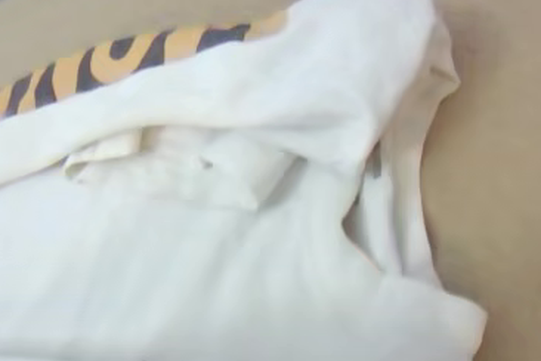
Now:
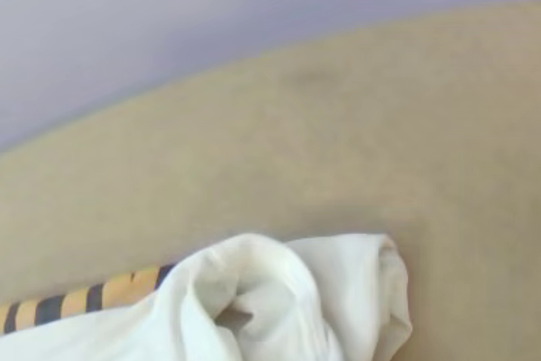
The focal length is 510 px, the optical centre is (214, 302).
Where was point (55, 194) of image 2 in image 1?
out of view
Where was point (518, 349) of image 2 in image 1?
out of view
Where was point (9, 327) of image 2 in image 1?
[88, 69]
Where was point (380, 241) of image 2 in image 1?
out of view
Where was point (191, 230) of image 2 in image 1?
[269, 0]
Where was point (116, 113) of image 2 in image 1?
out of view
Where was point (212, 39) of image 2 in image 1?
out of view
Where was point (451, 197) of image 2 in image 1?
out of view
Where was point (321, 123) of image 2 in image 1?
out of view
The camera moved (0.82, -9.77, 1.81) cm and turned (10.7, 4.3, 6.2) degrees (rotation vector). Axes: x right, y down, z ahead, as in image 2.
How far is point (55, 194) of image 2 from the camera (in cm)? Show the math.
Same point in image 1: out of view, so can't triangulate
Estimated depth ≈ 35.9 cm
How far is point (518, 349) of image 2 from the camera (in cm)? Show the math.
Same point in image 1: out of view, so can't triangulate
Estimated depth ≈ 21.5 cm
